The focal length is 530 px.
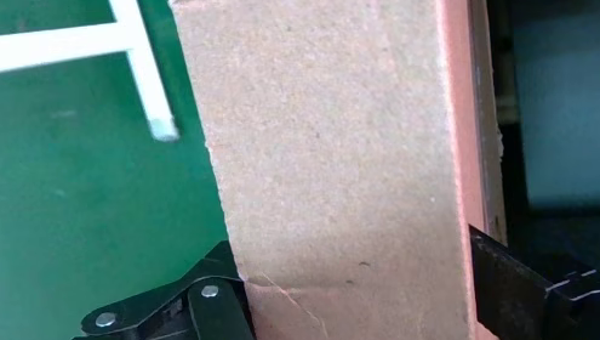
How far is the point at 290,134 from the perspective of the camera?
11.3 cm

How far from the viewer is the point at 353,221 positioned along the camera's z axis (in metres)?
0.115

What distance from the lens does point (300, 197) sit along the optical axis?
0.117 m

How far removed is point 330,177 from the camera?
113 mm

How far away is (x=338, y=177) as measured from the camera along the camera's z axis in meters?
0.112

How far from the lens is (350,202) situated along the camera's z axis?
113 millimetres
